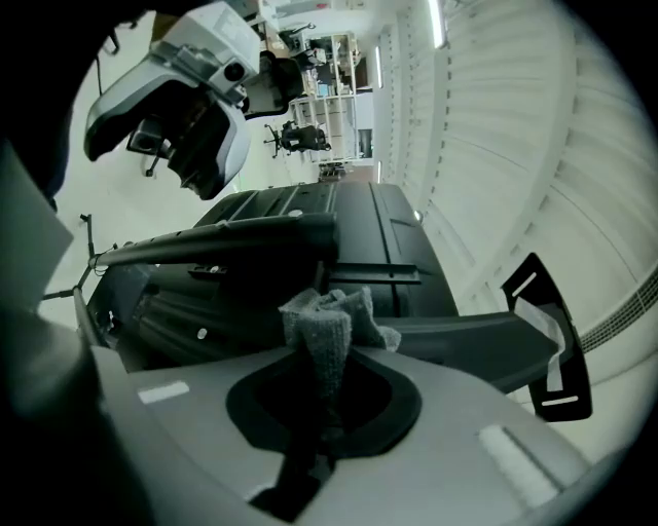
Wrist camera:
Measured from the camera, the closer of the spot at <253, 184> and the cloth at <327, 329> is the cloth at <327, 329>.
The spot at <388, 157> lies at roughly 4.1 m from the camera.
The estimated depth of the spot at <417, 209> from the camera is 2.6 m.
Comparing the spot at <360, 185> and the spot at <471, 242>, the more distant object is the spot at <471, 242>.
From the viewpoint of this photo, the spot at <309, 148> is 2.6 m away.
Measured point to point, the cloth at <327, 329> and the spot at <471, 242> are 2.1 m apart.
